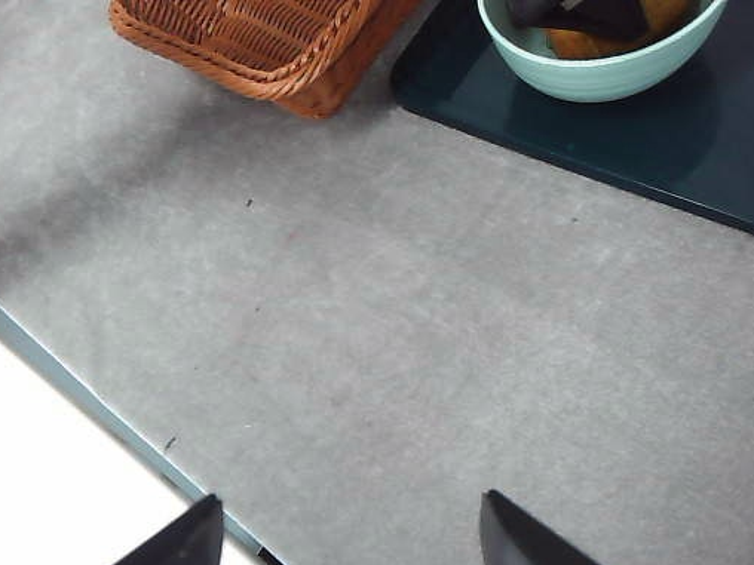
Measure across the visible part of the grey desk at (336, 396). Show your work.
Real span ≈ 25.2 cm
Edges: (264, 544), (464, 135)
Apparent span = √((464 − 264)² + (544 − 135)²) = 455 px
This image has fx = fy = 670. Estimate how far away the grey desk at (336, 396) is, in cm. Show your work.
Distance from the camera = focal length × real span / apparent span = 670 × 25.2 / 455 = 37.1 cm
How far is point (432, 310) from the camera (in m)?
0.352
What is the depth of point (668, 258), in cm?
31.9
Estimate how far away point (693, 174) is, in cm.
32.5
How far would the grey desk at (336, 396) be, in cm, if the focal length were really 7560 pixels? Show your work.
Distance from the camera = focal length × real span / apparent span = 7560 × 25.2 / 455 = 418.7 cm
